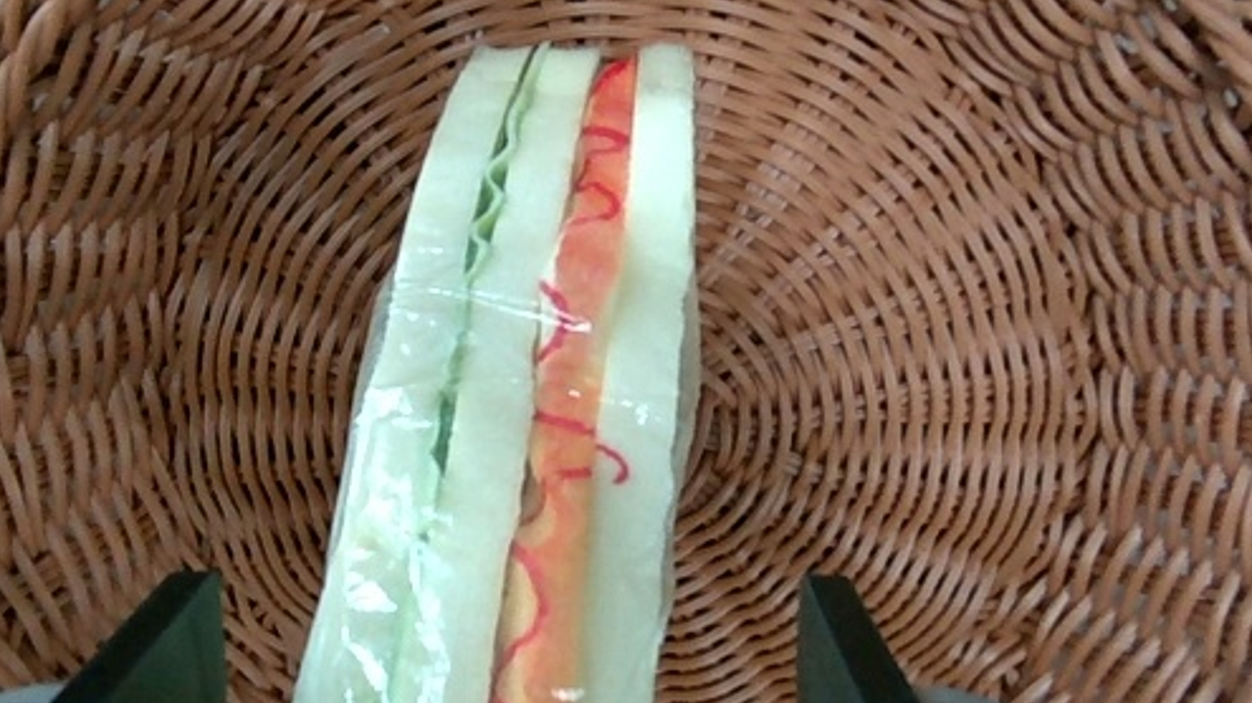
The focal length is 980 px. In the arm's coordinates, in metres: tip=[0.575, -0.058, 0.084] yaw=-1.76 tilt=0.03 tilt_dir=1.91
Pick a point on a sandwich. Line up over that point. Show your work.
Sandwich: pixel (524, 489)
Where the gripper would land: (518, 590)
Offset right in the picture ≈ 0.003 m
Offset up in the picture ≈ 0.024 m
Picture right, in the arm's axes = (cos(yaw), sin(yaw)) = (cos(-1.76), sin(-1.76)) = (-0.188, -0.982)
Picture up, in the arm's axes = (-sin(yaw), cos(yaw)) = (0.982, -0.188)
Move = offset right * picture right + offset up * picture up = 0.003 * (-0.188, -0.982) + 0.024 * (0.982, -0.188) = (0.023, -0.007) m
Goal = tip + move = (0.575, -0.058) + (0.023, -0.007) = (0.598, -0.065) m
Distance to move = sqrt(0.023^2 + (-0.007)^2) = 0.024 m
Already lined up (within 0.02 m)? 0.024 >= 0.02, so no
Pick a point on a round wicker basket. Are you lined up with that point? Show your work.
Round wicker basket: pixel (990, 160)
Where the gripper would land: (518, 590)
Offset right in the picture ≈ 0.099 m
Offset up in the picture ≈ 0.066 m
Picture right, in the arm's axes = (cos(yaw), sin(yaw)) = (cos(-1.76), sin(-1.76)) = (-0.188, -0.982)
Picture up, in the arm's axes = (-sin(yaw), cos(yaw)) = (0.982, -0.188)
Move = offset right * picture right + offset up * picture up = 0.099 * (-0.188, -0.982) + 0.066 * (0.982, -0.188) = (0.046, -0.110) m
Goal = tip + move = (0.575, -0.058) + (0.046, -0.110) = (0.621, -0.168) m
Distance to move = sqrt(0.046^2 + (-0.110)^2) = 0.119 m
Lined up (within 0.02 m)? 0.119 >= 0.02, so no
